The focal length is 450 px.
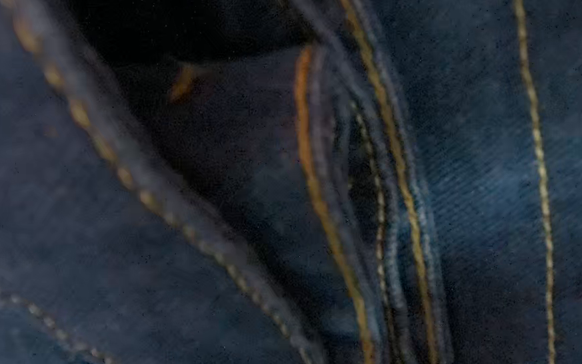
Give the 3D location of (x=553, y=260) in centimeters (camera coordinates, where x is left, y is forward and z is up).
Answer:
(-4.9, 7.9, -1.4)

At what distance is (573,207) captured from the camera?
77 millimetres

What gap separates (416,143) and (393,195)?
0.010m

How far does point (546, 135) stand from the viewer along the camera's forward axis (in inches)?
2.98

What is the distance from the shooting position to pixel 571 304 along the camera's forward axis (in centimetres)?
8.0

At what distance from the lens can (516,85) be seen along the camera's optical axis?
0.247 ft

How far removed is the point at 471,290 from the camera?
0.085 m

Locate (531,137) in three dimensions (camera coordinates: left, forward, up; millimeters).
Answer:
(-43, 76, 7)

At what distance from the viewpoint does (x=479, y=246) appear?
8.3cm

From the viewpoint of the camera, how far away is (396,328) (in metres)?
0.085

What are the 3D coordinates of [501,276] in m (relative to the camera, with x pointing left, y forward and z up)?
(-0.041, 0.083, -0.017)

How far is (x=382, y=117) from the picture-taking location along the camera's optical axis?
7.9 centimetres

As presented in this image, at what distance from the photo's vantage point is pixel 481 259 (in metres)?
0.083
